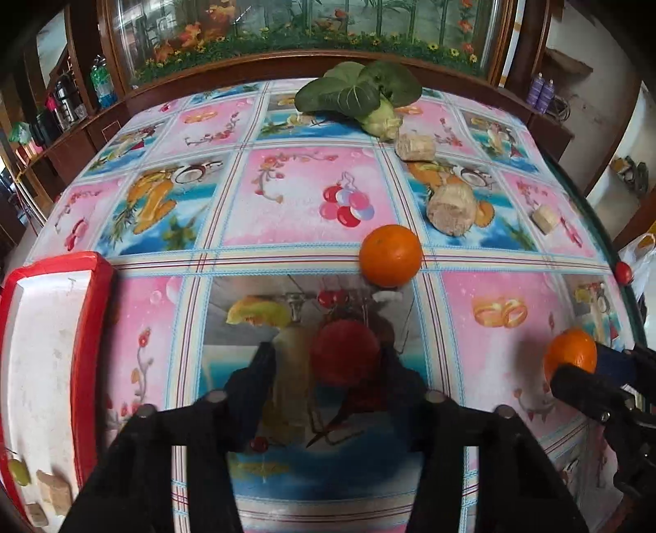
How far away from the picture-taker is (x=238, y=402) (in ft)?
0.245

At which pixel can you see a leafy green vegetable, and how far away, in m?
(361, 94), 0.200 m

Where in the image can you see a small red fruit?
(622, 272)

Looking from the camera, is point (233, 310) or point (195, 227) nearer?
point (233, 310)

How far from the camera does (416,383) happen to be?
0.274 feet

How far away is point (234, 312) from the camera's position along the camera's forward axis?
0.134 metres

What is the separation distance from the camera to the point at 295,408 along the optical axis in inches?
4.36

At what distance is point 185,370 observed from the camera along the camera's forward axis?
11.7cm

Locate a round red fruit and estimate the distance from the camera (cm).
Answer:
[344, 356], 10.0 cm

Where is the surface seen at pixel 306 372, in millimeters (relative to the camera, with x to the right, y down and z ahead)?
(-9, 44, 120)

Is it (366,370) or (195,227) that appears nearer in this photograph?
(366,370)

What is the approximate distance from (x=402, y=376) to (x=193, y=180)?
22.7 centimetres

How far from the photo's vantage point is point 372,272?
0.430ft

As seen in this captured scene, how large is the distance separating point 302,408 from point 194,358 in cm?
6.4

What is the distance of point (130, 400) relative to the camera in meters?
0.104

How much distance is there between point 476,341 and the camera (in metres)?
0.127

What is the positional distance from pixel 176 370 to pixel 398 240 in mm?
139

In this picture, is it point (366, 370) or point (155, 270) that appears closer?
point (366, 370)

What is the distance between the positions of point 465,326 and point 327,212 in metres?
0.119

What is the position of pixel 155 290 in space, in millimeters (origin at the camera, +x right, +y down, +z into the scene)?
(-111, 5, 140)

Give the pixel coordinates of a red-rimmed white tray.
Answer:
(99, 312)
